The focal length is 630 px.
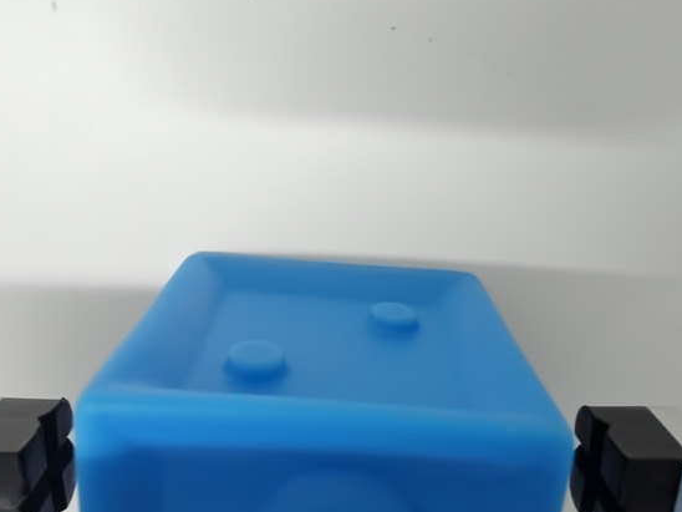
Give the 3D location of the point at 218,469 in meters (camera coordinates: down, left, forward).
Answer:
(0.023, 0.013, 0.069)

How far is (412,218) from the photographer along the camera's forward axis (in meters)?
0.113

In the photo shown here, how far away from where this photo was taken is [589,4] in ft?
0.336

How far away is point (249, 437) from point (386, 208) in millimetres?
55

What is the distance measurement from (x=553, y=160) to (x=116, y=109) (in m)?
0.075

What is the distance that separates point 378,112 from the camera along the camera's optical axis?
0.352ft

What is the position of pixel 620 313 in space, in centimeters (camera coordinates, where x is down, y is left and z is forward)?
(1.1, -5.2, 11.8)

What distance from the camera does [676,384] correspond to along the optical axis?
0.401ft

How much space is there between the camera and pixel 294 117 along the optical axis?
0.108 metres

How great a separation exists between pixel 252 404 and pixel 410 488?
0.065 feet

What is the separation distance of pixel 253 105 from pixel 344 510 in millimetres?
67

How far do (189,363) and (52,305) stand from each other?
0.052m

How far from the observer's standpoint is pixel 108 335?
4.70 inches

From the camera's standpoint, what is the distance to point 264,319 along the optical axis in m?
0.094

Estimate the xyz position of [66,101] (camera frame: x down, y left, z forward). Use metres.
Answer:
(-0.026, 0.046, 0.107)

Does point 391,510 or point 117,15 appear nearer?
point 391,510

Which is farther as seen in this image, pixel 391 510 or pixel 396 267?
pixel 396 267

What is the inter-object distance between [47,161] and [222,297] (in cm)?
4.0

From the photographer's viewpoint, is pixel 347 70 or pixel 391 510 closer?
pixel 391 510

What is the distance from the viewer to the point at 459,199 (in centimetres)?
11.2

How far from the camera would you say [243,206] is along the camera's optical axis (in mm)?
112
